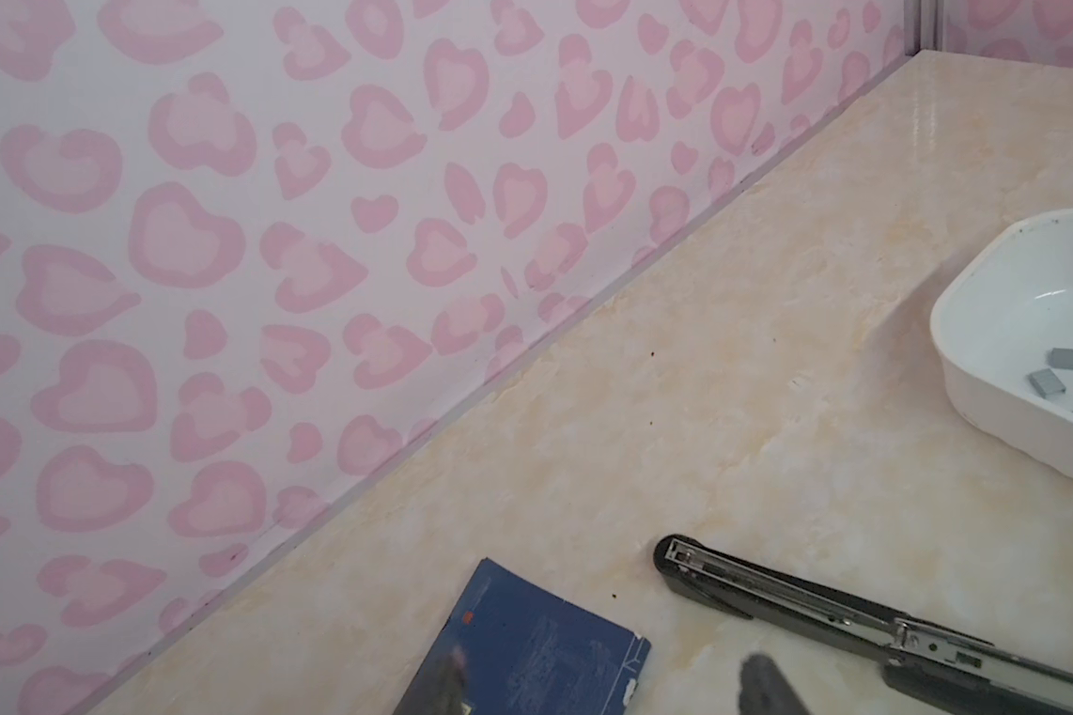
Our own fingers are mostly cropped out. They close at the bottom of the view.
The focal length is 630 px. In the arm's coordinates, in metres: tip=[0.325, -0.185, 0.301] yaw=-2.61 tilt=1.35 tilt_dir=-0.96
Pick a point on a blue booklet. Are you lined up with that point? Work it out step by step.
Blue booklet: pixel (547, 705)
Going straight down, the gripper lands: below the picture
Gap right in the picture ≈ -0.121 m
Gap up in the picture ≈ 0.113 m
Picture right, in the arm's axes = (cos(yaw), sin(yaw)) = (cos(-2.61), sin(-2.61)) = (-0.862, -0.507)
Picture up, in the arm's axes = (-sin(yaw), cos(yaw)) = (0.507, -0.862)
Move = gap right × picture right + gap up × picture up = -0.121 × (-0.862, -0.507) + 0.113 × (0.507, -0.862) = (0.162, -0.036) m
New position = tip + move = (0.325, -0.185) + (0.162, -0.036) = (0.487, -0.221) m
Length of the move = √(0.162² + (-0.036)²) = 0.166 m
Lined up (within 0.02 m)? 0.166 ≥ 0.02, so no
